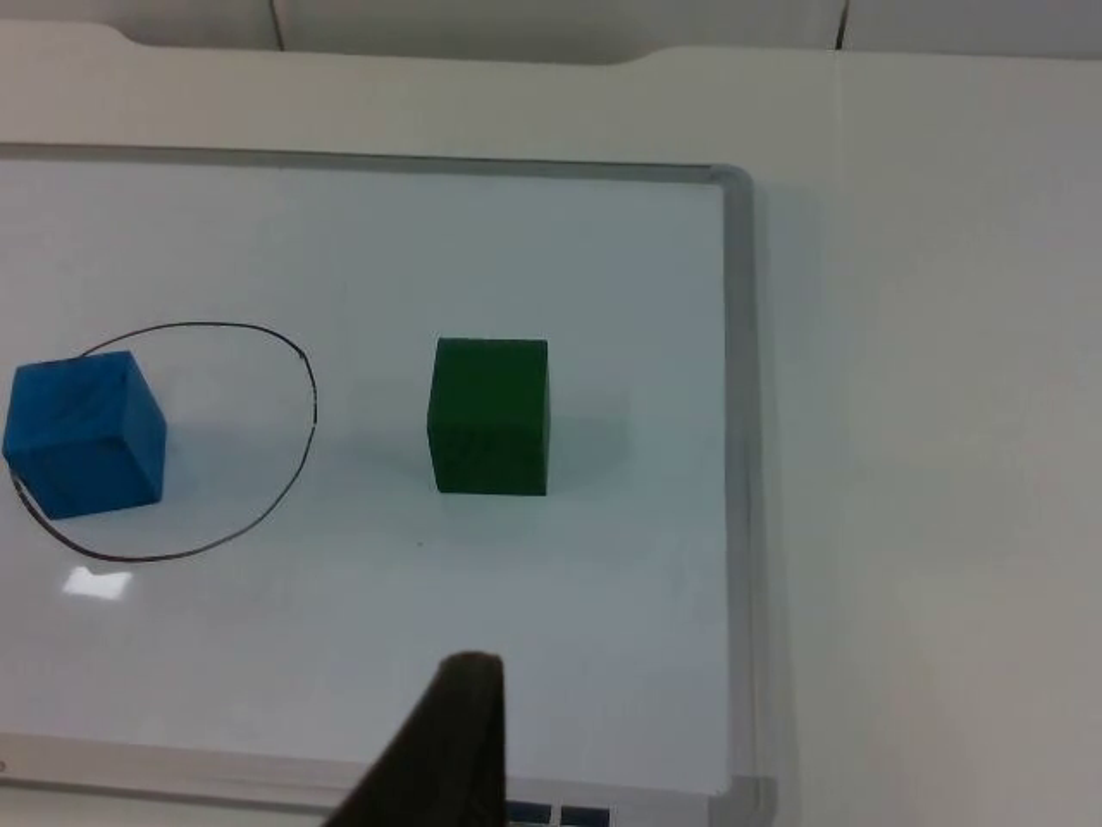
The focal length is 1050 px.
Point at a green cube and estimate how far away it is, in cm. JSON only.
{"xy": [489, 417], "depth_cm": 43.0}
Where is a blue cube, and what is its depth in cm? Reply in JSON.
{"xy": [85, 435], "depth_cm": 43.1}
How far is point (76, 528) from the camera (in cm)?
46.6
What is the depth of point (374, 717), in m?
0.403
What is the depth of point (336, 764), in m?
0.392
